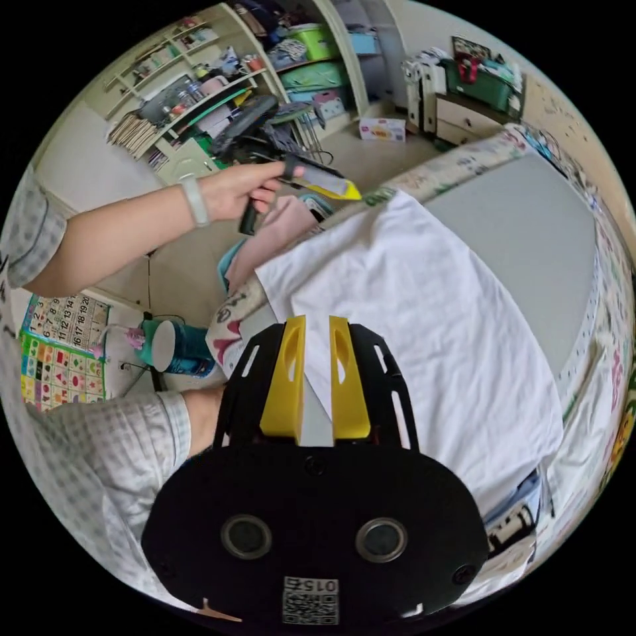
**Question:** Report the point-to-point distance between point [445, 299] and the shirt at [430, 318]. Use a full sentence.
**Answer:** The shirt at [430, 318] lies at a distance from point [445, 299] of about 1.7in.

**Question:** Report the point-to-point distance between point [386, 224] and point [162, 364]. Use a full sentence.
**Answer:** Point [162, 364] lies at a distance from point [386, 224] of about 43.4in.

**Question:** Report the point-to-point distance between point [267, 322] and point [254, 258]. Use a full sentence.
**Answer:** Point [254, 258] lies at a distance from point [267, 322] of about 13.9in.

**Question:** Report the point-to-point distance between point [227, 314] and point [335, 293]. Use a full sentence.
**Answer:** Point [335, 293] lies at a distance from point [227, 314] of about 9.2in.

